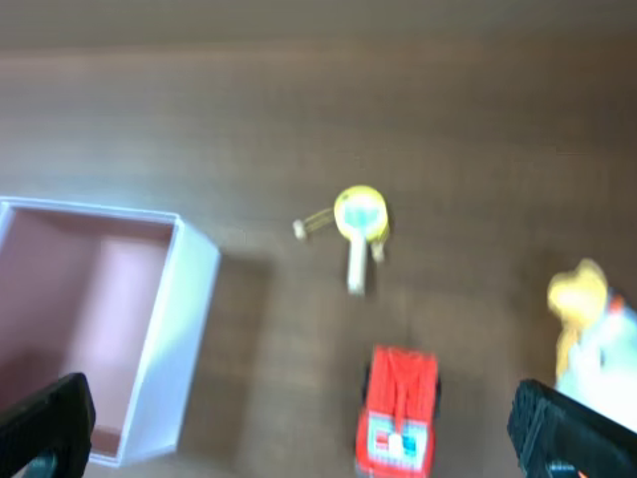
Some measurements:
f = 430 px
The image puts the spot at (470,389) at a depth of 36.3 cm.
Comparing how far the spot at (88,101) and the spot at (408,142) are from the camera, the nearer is the spot at (408,142).
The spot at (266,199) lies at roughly 45.0 cm from the camera.
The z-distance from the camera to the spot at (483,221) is 40.7 cm.
